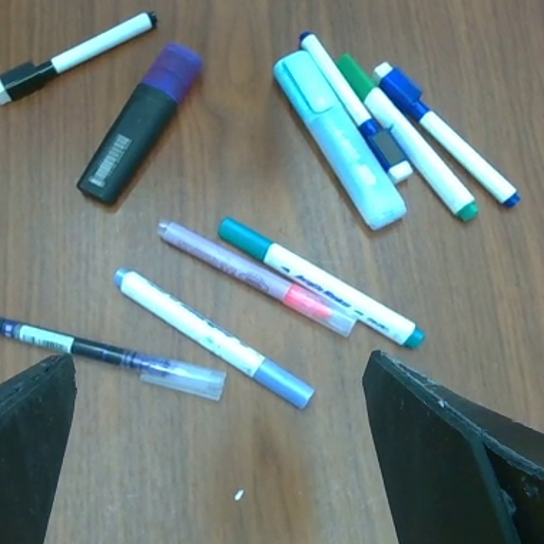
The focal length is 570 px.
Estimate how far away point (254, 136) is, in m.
0.334
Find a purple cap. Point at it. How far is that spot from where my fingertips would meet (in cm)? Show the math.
Where the fingertips would meet: at (218, 367), depth ≈ 14.9 cm
Purple cap: at (175, 69), depth ≈ 33.0 cm
Ahead = object depth − fingertip depth = 33.0 − 14.9 = 18.1 cm
Right of the fingertips ≈ -2.7 cm
Down from the fingertips ≈ -15.3 cm
Distance = √(ahead² + right² + down²) = √(18.1² + (-2.7)² + (-15.3)²) = 23.9 cm
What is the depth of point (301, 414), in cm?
29.1
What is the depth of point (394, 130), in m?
0.322
